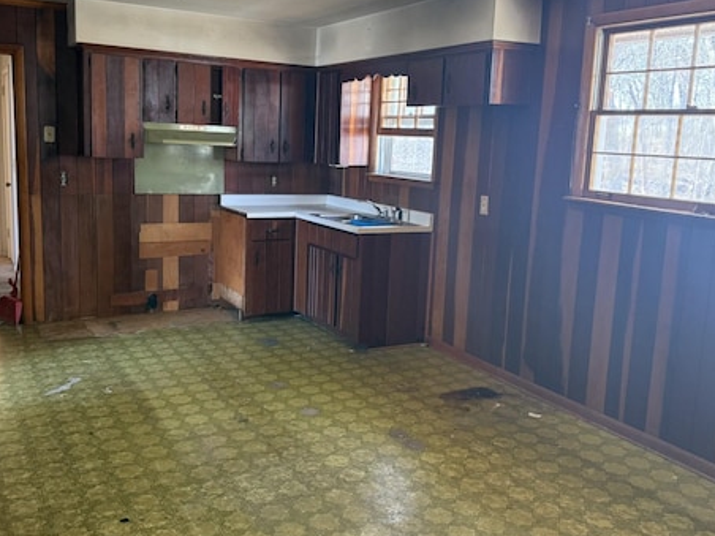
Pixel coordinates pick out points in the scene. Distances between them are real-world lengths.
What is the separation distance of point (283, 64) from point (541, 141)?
8.38ft

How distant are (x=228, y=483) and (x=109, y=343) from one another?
7.36ft

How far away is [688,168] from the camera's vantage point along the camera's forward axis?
343 cm

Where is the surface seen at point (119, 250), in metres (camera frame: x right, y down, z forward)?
(-1.94, -0.14, 5.58)

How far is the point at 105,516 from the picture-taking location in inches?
107

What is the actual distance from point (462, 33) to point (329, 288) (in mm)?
2051

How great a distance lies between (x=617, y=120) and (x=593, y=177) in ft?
1.10

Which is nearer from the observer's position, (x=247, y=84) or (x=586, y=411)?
(x=586, y=411)

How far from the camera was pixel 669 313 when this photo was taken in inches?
137

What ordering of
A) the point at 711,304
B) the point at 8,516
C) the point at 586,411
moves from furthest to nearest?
the point at 586,411 → the point at 711,304 → the point at 8,516

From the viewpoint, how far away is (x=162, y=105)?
17.5 feet

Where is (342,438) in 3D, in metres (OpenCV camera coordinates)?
(-0.08, 0.85, 3.49)

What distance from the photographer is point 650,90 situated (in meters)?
3.58

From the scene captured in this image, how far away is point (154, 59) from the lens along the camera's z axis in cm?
521

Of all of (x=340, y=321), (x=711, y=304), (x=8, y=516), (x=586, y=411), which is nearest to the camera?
(x=8, y=516)

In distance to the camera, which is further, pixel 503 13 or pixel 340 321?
pixel 340 321

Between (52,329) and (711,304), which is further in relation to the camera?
(52,329)

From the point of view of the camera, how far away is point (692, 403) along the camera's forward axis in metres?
3.42

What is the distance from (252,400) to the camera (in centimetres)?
392

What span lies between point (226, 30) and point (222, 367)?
272cm

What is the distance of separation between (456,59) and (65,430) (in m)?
3.11

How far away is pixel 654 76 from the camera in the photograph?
11.7ft

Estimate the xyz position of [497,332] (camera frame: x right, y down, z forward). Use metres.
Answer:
(0.91, 0.42, 4.53)
